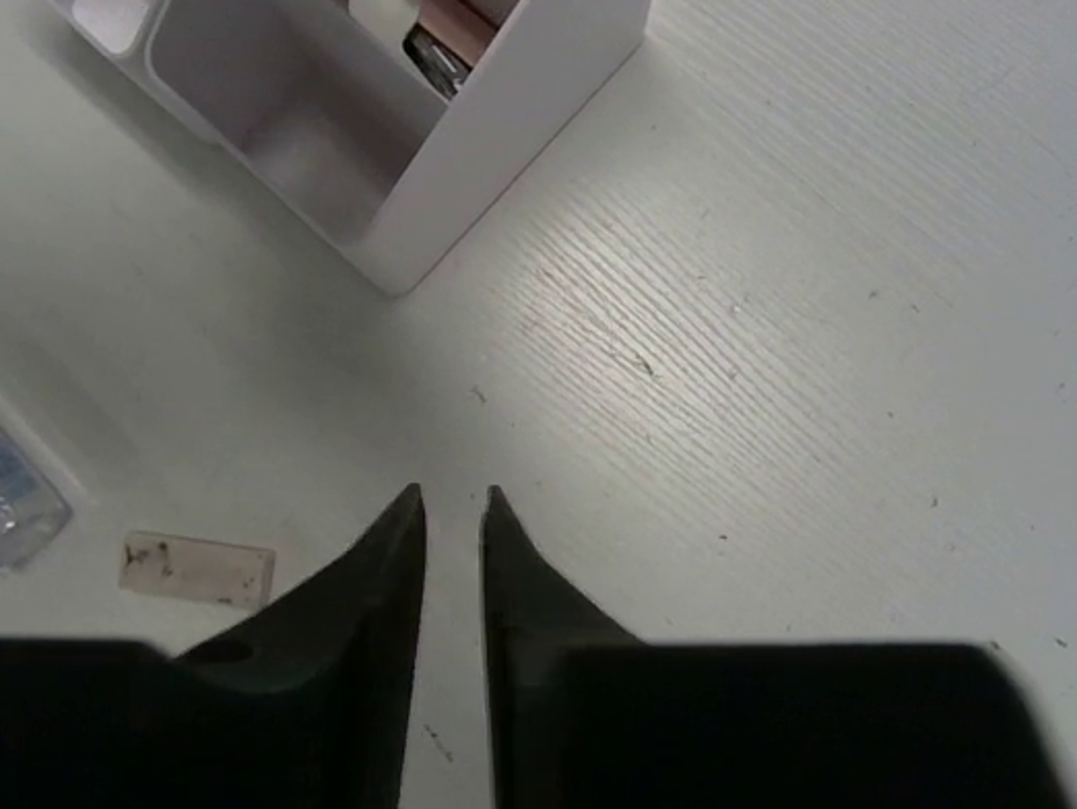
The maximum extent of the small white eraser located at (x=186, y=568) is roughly 5.8 cm.
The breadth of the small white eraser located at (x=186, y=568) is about 2.1 cm.
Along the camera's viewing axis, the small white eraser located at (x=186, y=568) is 30.2 cm out.
